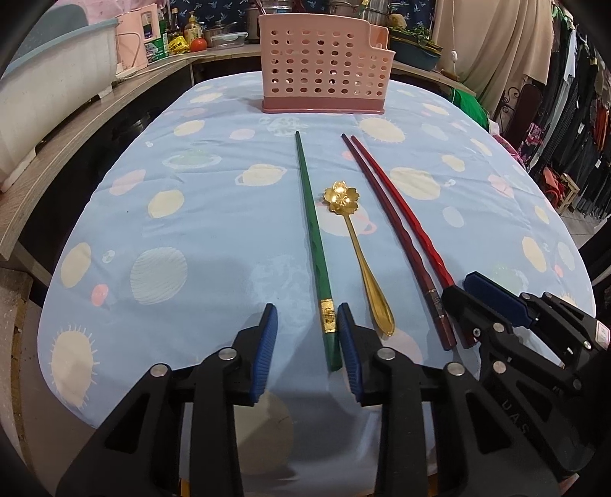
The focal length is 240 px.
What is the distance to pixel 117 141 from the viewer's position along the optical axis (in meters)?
0.42

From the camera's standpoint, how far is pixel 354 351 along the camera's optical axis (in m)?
0.08

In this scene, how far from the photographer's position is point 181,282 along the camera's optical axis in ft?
0.44

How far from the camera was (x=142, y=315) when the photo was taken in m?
0.12

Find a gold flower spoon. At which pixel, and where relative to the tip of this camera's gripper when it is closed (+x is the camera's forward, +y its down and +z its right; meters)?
[357, 252], offset (0.024, -0.031, 0.035)

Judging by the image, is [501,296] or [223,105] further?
[223,105]

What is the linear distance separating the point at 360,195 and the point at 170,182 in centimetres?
17.4

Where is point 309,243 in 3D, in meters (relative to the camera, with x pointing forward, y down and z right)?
(0.157, -0.003, 0.002)

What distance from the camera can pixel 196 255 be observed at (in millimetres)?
147

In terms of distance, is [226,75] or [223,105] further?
[226,75]

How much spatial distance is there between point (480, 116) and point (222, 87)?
1160 mm

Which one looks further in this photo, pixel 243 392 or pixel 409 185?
pixel 409 185

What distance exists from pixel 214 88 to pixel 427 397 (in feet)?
1.79

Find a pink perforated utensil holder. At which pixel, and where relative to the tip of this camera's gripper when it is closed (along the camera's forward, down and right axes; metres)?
(325,73), offset (0.113, -0.262, 0.025)

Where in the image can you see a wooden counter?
(76,126)

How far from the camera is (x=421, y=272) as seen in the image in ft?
0.47

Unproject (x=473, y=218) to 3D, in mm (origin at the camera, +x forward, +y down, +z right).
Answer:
(183, -28, 161)

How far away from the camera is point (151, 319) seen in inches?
4.63

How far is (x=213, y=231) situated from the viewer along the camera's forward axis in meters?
0.16

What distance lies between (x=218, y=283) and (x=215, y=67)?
867 mm

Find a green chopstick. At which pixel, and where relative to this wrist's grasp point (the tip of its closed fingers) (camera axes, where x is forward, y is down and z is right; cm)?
[314,237], offset (2.7, -4.2, 0.6)

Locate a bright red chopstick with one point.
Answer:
(414, 226)
